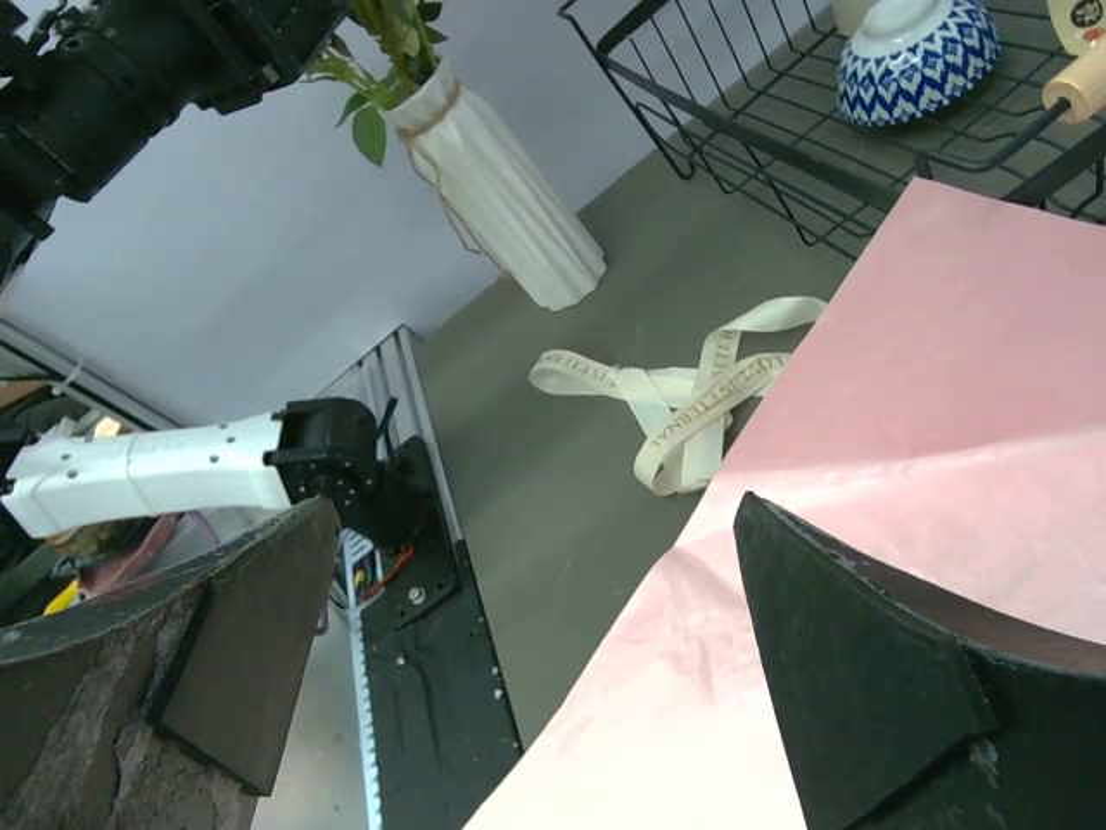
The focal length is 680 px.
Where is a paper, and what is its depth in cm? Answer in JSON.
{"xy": [930, 427], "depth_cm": 36.1}
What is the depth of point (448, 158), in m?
0.543
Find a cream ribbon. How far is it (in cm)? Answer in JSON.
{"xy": [681, 407], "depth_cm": 47.8}
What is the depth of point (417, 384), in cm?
73.7
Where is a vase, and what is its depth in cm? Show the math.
Pixel: (505, 211)
Opposite edges: (415, 95), (575, 302)
Size in pixels = sqrt((575 - 415)^2 + (302 - 95)^2) = 262 px
True size ≈ 23.1 cm
Distance = focal length * true size / size in pixels = 680 * 23.1 / 262 = 60.0 cm
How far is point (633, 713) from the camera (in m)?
0.395
